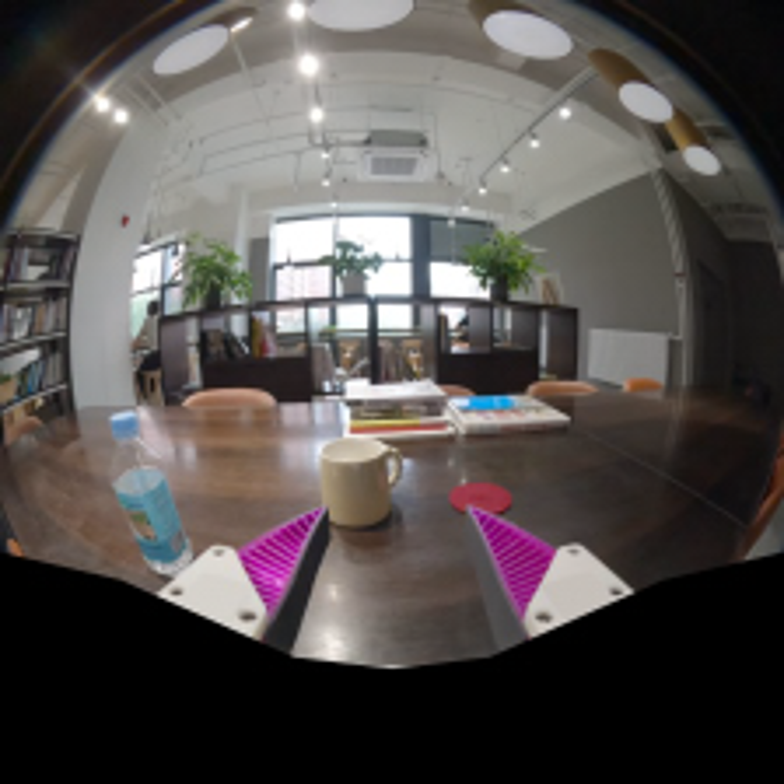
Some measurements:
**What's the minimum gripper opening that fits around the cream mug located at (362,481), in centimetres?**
8.8

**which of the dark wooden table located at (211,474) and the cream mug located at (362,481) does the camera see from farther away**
dark wooden table

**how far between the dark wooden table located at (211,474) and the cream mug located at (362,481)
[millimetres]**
314

